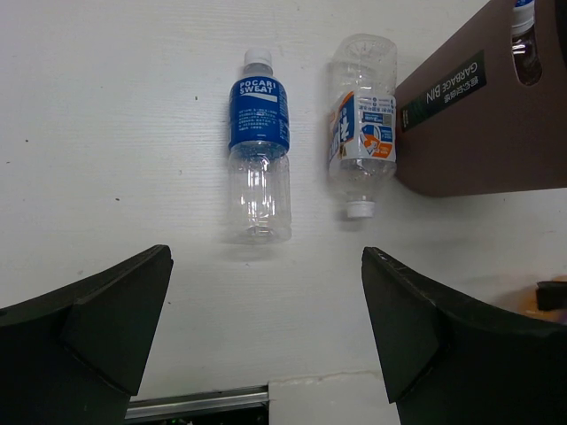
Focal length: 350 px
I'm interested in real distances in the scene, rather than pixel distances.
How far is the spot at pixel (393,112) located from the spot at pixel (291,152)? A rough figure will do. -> 12 cm
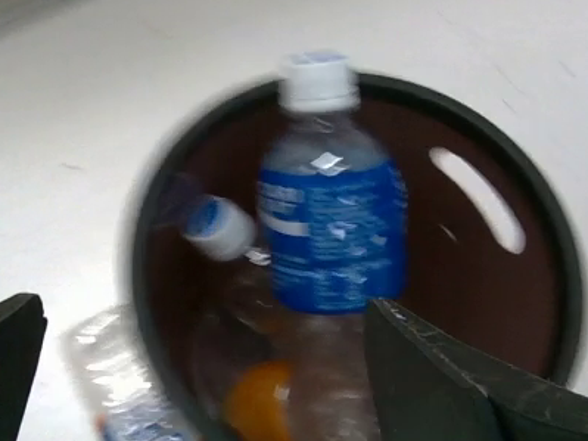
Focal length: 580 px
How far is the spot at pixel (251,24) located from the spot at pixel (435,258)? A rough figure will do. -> 37 cm
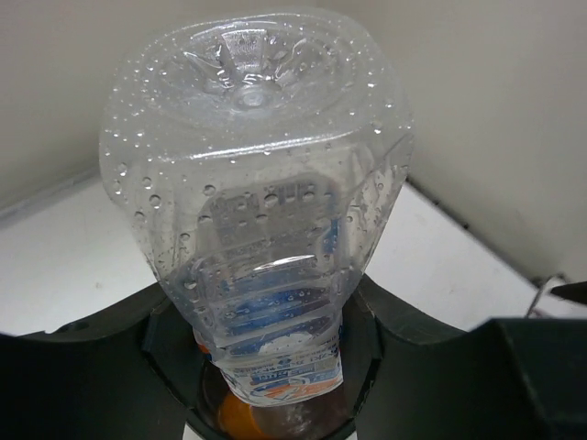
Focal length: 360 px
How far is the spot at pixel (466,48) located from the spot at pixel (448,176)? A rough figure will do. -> 27 cm
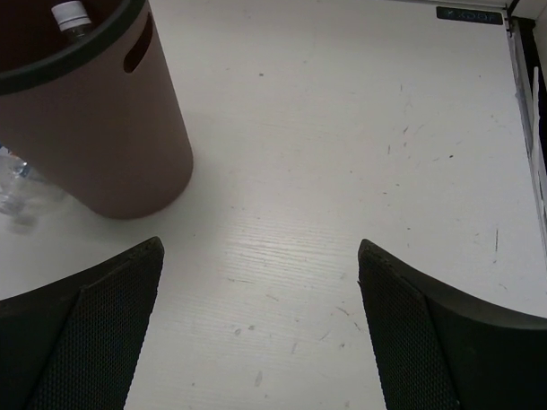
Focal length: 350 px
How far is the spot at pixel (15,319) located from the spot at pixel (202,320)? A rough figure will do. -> 34 cm
